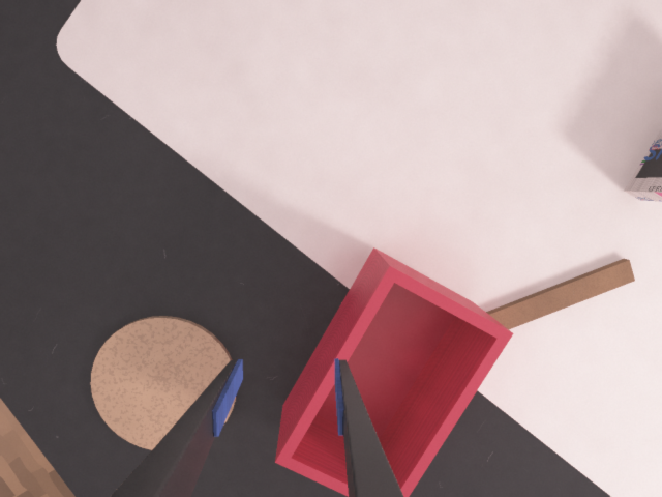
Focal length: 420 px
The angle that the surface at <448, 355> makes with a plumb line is 0°.
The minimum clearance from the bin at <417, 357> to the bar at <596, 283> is 0.6cm.
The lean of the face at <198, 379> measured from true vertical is 90°.
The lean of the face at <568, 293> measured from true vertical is 90°.
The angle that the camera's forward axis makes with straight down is 10°.
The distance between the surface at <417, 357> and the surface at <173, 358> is 17.0cm.
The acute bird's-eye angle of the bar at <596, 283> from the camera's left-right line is 22°.
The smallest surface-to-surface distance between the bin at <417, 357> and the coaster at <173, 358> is 3.4cm.
